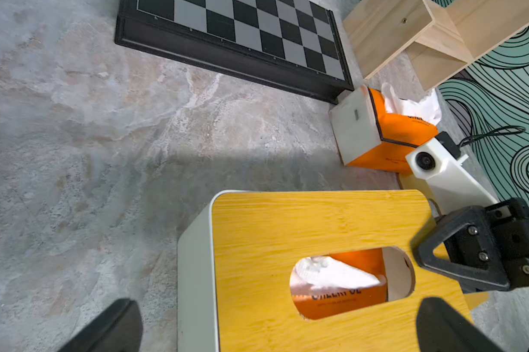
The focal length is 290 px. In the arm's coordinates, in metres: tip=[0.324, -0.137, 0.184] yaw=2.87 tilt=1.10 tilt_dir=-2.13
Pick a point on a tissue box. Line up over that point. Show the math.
Tissue box: at (376, 137)
Where the gripper would land: (167, 328)
Error right in the picture ≈ 0.205 m
Error up in the picture ≈ 0.197 m
Picture right, in the arm's axes = (cos(yaw), sin(yaw)) = (cos(2.87), sin(2.87)) = (-0.963, 0.268)
Picture up, in the arm's axes = (-sin(yaw), cos(yaw)) = (-0.268, -0.963)
Move = error right × picture right + error up × picture up = 0.205 × (-0.963, 0.268) + 0.197 × (-0.268, -0.963) = (-0.250, -0.135) m
Goal = tip + move = (0.324, -0.137) + (-0.250, -0.135) = (0.074, -0.272) m
Length of the move = √((-0.250)² + (-0.135)²) = 0.284 m
Lined up to begin with (within 0.02 m)? 0.284 ≥ 0.02, so no
